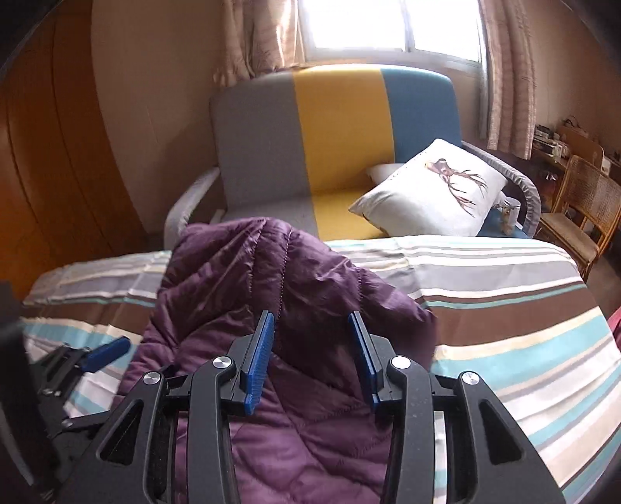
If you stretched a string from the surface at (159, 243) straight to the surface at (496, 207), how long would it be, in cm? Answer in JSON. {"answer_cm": 187.4}
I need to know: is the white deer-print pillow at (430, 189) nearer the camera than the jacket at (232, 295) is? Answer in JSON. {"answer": false}
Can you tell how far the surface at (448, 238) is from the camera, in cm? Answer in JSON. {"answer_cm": 33.6}
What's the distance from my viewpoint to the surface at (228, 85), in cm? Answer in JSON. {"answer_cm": 86.3}
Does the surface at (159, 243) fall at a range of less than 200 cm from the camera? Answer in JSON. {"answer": true}
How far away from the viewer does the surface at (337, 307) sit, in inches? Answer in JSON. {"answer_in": 5.7}
